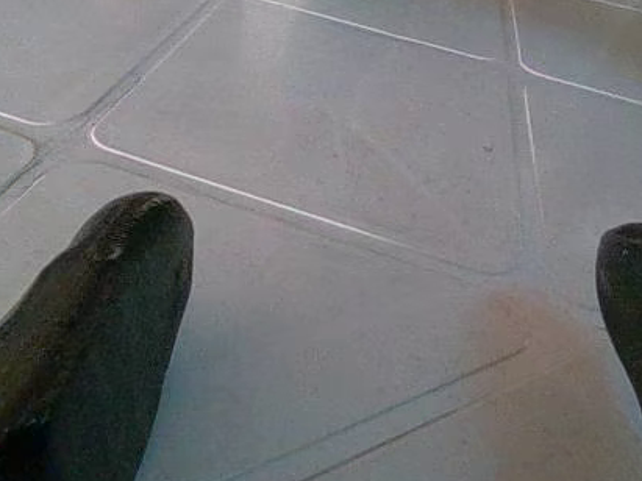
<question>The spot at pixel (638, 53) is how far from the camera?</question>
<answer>23.1 centimeters</answer>
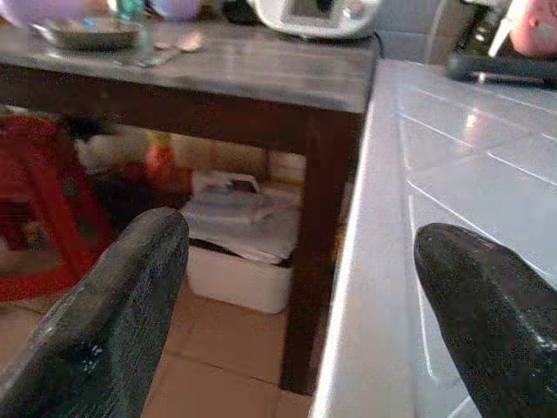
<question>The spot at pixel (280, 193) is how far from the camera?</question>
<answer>107.5 centimeters</answer>
